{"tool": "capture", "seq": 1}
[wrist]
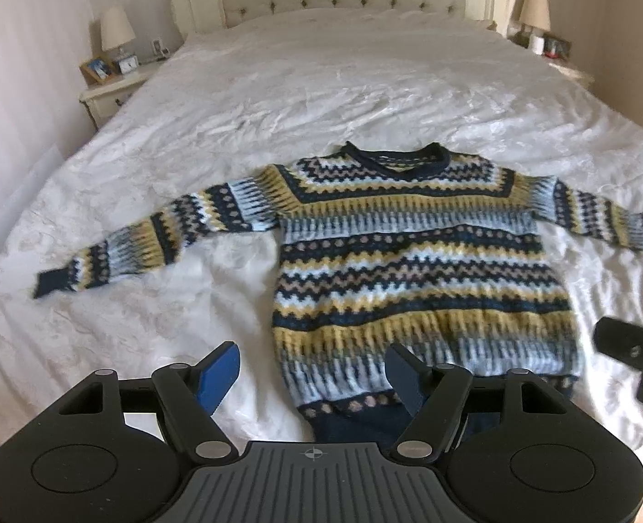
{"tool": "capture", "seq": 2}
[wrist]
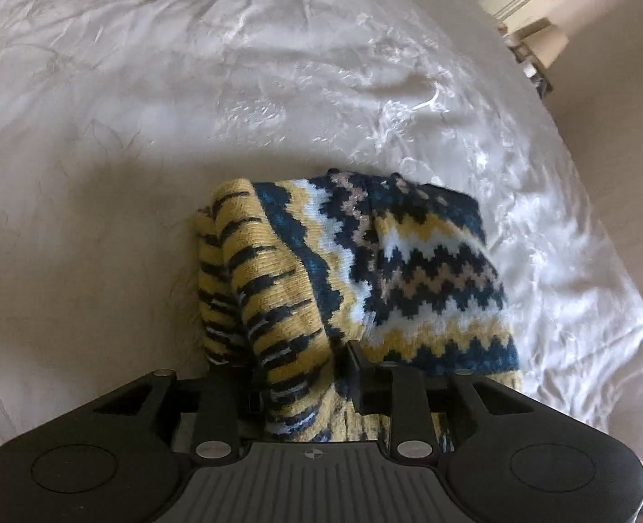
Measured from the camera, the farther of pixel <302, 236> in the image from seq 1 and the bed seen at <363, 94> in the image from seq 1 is the bed seen at <363, 94> in the image from seq 1.
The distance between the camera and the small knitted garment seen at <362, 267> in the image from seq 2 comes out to 0.16 m.
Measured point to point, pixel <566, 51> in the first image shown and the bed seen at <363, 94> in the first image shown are 1.76 m apart.
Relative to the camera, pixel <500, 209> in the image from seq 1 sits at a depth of 0.49 m.
